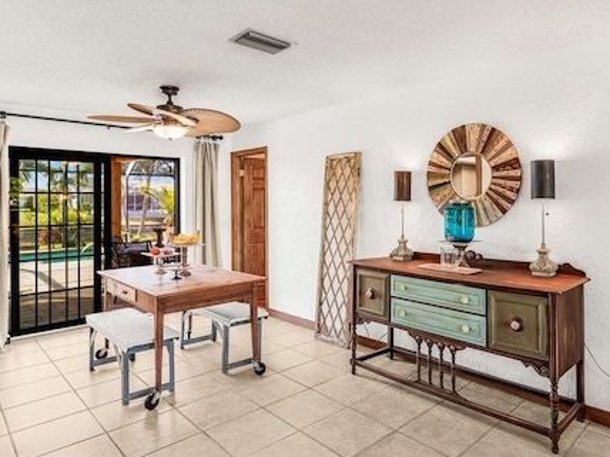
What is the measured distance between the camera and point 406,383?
3082mm

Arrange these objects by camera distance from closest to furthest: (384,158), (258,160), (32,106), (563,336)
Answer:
1. (563,336)
2. (384,158)
3. (32,106)
4. (258,160)

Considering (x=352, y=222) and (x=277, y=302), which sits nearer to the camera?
(x=352, y=222)

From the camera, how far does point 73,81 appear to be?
12.3 feet

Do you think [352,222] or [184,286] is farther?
[352,222]

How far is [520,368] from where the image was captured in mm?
2929

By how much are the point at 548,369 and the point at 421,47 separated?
2.02m

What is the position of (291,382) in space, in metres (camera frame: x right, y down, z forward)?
(-0.08, 1.14, 3.44)

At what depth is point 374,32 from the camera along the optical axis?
249 cm

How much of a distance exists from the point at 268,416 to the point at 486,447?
1318mm

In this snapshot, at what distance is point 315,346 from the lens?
4.24 m

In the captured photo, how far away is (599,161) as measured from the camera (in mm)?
2467

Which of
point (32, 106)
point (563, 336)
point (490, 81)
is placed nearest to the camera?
point (563, 336)

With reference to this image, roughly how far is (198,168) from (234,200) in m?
0.58

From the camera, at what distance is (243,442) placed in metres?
2.63

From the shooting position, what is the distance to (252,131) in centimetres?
551

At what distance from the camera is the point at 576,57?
8.34 feet

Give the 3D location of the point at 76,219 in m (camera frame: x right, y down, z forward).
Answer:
(-2.39, -0.10, 5.14)

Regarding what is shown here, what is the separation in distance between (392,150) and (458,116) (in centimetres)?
70

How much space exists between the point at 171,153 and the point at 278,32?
3.42m

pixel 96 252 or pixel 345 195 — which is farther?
pixel 96 252

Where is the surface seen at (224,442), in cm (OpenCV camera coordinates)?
(-43, 119, 265)

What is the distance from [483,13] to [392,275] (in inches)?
69.3
